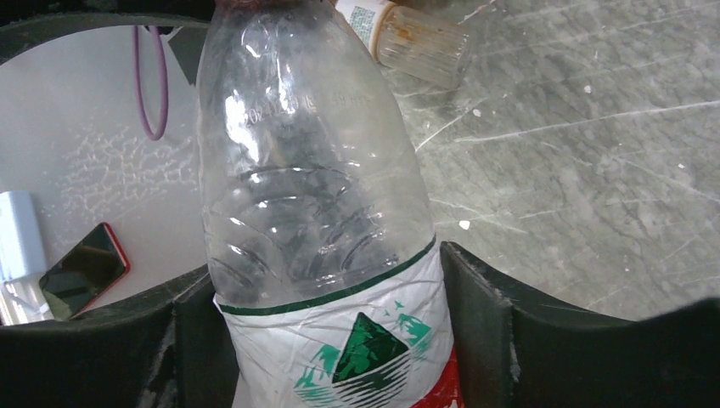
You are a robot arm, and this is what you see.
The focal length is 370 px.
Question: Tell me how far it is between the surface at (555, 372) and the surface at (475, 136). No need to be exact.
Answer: approx 31 centimeters

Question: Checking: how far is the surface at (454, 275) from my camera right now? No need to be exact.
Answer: Depth: 12 centimeters.

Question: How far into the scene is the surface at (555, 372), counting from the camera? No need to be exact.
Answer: About 6 centimeters from the camera.

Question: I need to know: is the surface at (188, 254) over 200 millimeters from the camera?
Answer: Yes.

